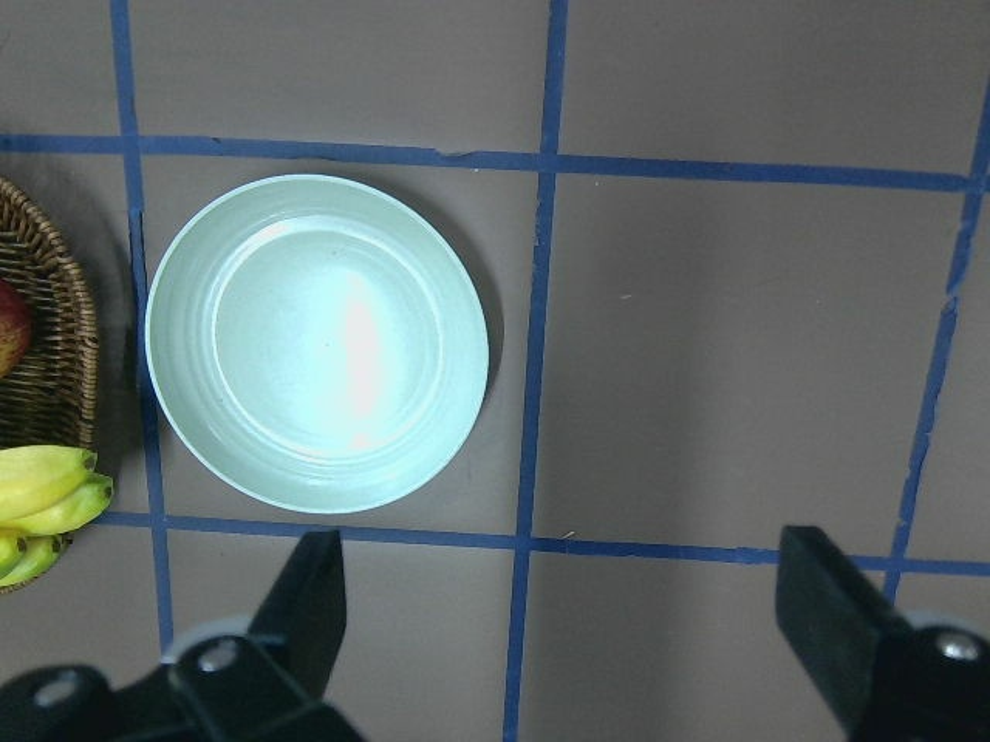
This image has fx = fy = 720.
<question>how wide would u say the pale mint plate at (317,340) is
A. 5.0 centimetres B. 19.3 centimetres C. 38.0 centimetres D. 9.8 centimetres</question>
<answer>B</answer>
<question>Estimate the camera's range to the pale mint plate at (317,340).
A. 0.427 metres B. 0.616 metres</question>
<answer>A</answer>
